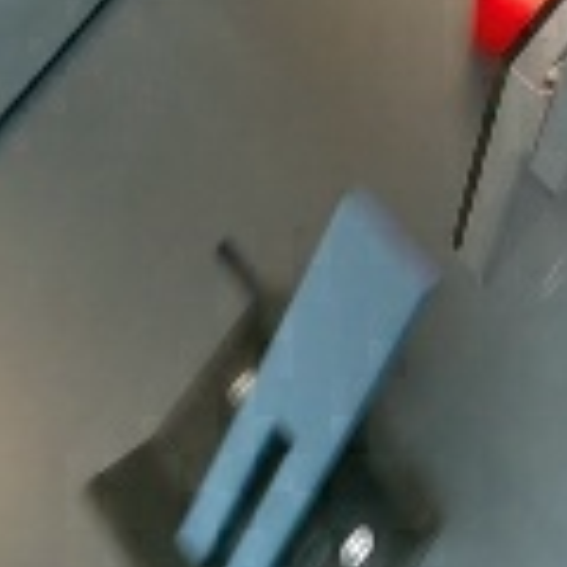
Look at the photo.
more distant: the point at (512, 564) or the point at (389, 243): the point at (512, 564)
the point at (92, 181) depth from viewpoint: 40.9 centimetres
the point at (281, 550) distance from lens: 31.6 centimetres
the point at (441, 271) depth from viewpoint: 36.4 centimetres
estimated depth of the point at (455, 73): 38.1 centimetres
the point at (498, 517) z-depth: 33.9 centimetres
